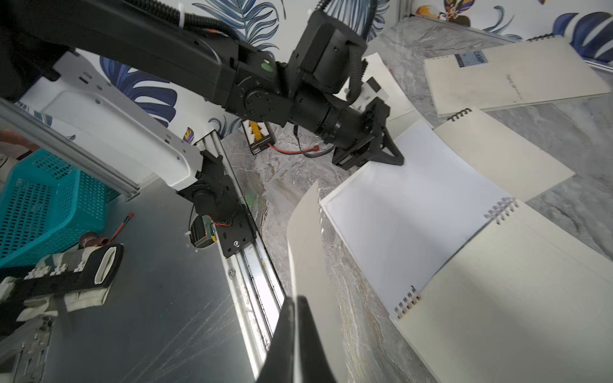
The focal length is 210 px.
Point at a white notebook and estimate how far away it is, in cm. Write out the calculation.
Position in the image: (405, 213)
Endpoints: (357, 263), (457, 155)
Size in the image = √((457 − 357)² + (263 − 155)²) = 147 px
Actual size ≈ 27.2 cm
Depth = focal length × actual size ÷ size in the image = 210 × 27.2 ÷ 147 = 38.9 cm
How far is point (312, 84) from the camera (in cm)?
26.5
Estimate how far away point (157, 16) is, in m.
0.193
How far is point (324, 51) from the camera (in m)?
0.245
